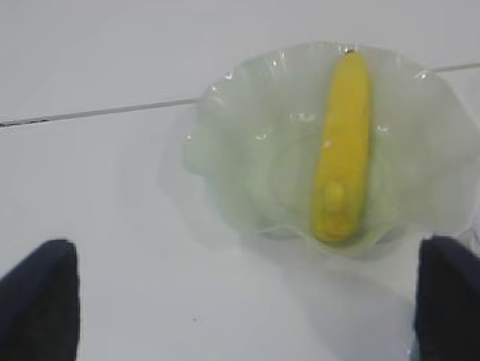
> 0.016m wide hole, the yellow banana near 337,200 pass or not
No
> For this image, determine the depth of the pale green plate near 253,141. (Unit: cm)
Approx. 54.8cm
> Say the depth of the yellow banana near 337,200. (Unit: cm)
Approx. 40.2cm
